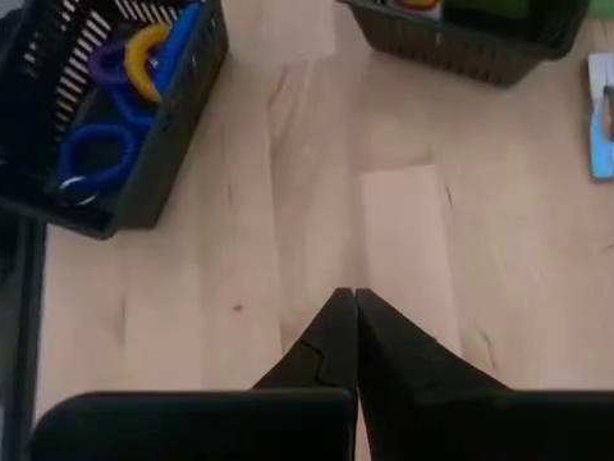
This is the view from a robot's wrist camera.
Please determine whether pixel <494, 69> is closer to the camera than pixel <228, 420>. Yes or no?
no
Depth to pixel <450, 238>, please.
Measured from the camera, pixel <450, 238> is 21.8 centimetres away.
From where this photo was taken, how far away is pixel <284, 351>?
From the lens, pixel <284, 351> is about 22.3 centimetres away.
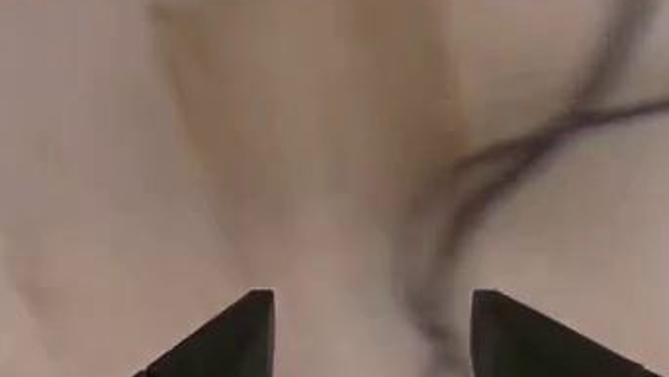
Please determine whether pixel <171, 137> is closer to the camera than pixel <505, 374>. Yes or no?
no
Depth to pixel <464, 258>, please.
Measured from the camera, pixel <464, 258> is 12.7 centimetres away.
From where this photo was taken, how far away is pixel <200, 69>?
From the lens, pixel <200, 69> is about 11.7 centimetres away.
